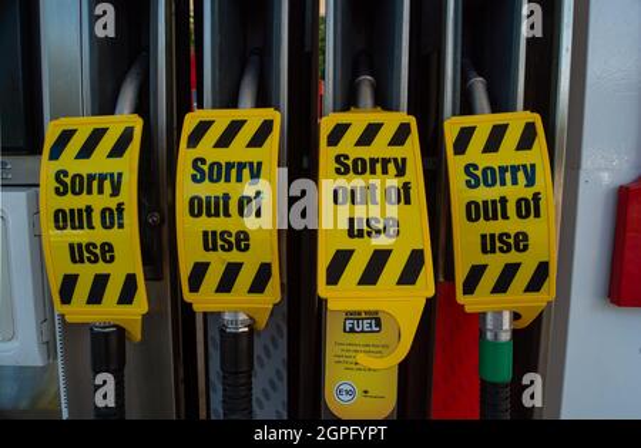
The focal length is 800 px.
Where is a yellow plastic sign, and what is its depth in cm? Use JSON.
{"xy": [375, 222], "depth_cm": 80.1}
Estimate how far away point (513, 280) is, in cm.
81.4
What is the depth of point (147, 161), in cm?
93.0
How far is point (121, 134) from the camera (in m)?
0.83
